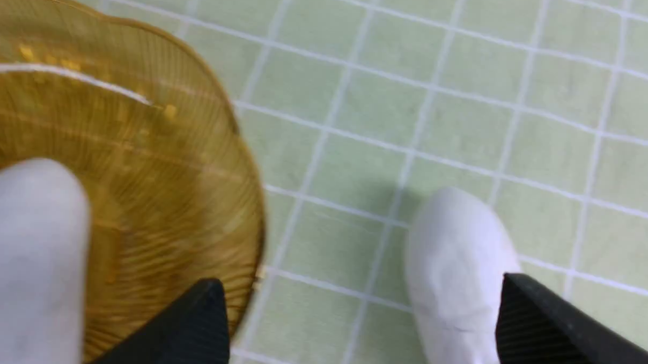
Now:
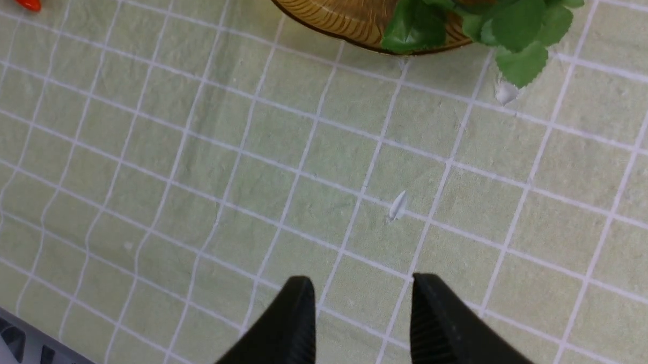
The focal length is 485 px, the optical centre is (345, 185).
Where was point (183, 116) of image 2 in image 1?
out of view
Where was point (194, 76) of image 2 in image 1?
out of view
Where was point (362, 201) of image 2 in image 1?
out of view
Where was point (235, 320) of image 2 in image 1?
out of view
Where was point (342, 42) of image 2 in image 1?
out of view
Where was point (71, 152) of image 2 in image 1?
out of view
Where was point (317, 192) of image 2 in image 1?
out of view
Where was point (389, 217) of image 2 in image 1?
out of view
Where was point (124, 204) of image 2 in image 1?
out of view
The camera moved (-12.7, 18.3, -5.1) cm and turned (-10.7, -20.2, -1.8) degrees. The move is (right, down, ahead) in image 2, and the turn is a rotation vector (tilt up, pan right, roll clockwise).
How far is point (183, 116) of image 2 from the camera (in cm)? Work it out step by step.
Match in image 1: out of view, so can't triangulate
Depth by eye ≈ 37.2 cm
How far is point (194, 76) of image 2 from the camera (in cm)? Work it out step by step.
Match in image 1: out of view, so can't triangulate
Depth by eye ≈ 37.0 cm
